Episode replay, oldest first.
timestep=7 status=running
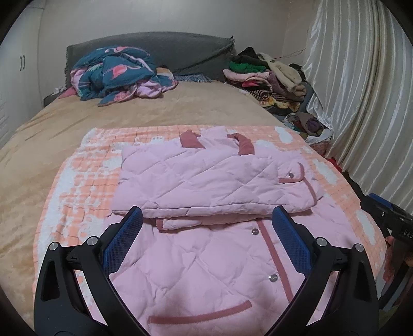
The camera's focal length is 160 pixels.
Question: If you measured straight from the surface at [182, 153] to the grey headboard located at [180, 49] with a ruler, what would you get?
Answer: 1.784 meters

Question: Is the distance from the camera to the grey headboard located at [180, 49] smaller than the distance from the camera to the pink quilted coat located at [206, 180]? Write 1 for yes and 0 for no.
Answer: 0

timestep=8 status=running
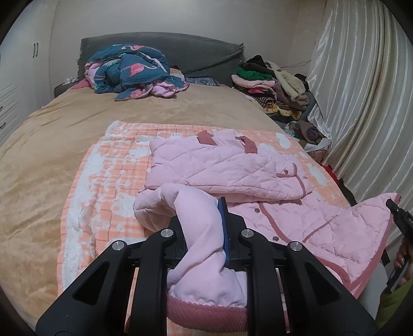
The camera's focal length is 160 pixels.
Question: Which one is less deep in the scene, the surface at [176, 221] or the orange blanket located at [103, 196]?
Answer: the surface at [176, 221]

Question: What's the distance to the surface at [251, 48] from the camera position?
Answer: 1.799 meters

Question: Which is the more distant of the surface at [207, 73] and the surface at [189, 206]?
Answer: the surface at [207, 73]

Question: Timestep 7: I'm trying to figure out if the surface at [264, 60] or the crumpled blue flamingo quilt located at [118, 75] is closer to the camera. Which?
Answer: the crumpled blue flamingo quilt located at [118, 75]

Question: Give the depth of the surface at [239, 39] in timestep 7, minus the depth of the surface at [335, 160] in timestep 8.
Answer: 0.316 meters

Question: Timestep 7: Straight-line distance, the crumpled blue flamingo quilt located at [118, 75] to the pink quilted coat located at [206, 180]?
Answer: 1.007 meters

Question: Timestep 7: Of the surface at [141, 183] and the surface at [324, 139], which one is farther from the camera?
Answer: the surface at [324, 139]

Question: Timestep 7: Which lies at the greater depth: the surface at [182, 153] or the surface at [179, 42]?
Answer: the surface at [179, 42]

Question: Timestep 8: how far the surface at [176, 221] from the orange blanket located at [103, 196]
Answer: 0.339 meters

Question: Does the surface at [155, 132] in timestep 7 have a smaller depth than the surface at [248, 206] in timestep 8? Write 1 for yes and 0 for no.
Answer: 0

